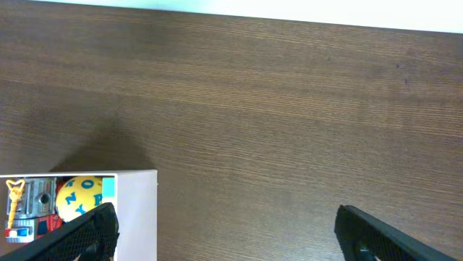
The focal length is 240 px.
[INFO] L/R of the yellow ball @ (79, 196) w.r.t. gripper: Left.
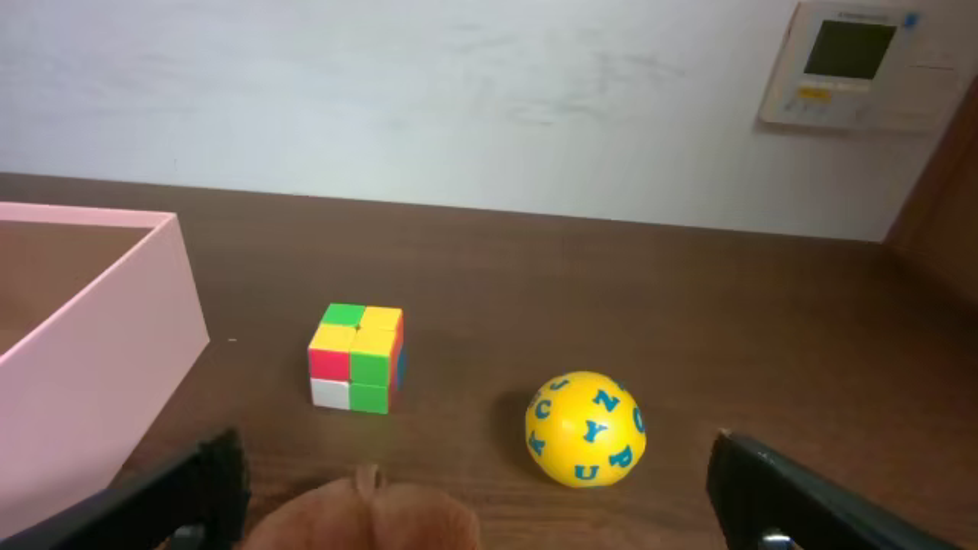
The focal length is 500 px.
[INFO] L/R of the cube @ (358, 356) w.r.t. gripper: Left.
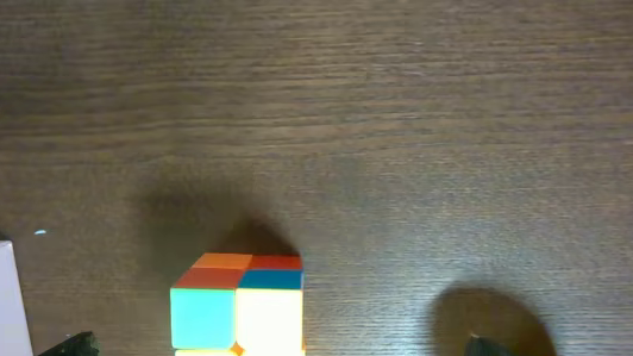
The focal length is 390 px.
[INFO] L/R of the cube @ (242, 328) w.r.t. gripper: Left.
